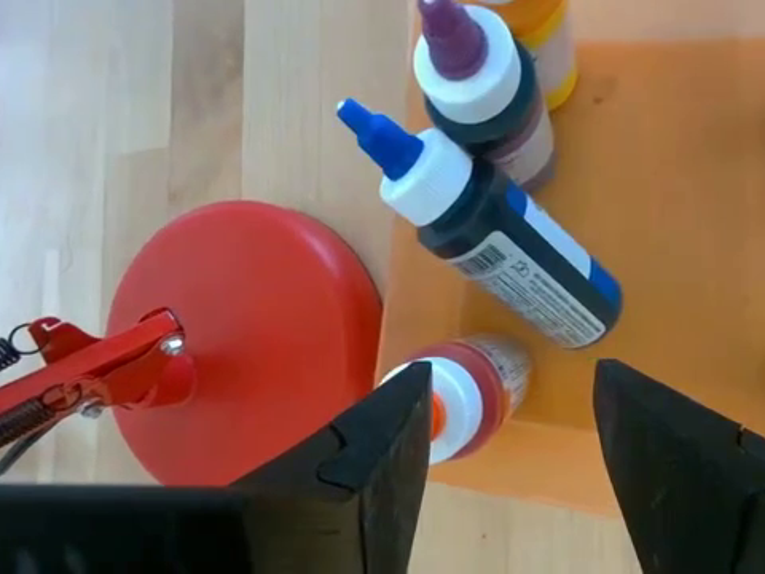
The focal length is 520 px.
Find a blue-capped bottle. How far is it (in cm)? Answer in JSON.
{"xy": [486, 230], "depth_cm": 15.5}
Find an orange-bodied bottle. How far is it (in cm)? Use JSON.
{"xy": [536, 34], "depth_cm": 16.1}
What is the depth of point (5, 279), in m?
0.314
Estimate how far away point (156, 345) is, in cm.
19.5
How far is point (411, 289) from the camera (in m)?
0.237
